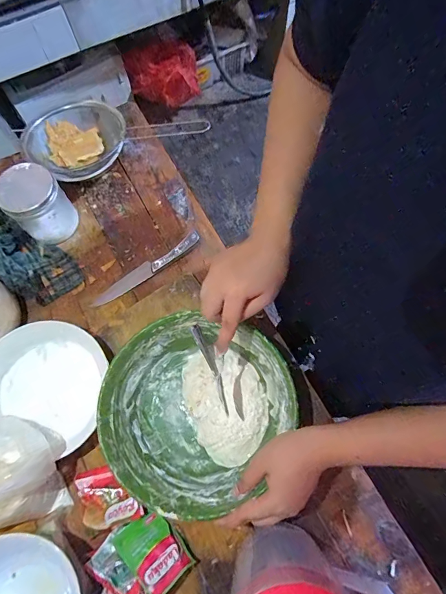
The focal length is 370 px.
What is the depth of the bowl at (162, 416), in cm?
49.5
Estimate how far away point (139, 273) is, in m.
0.609
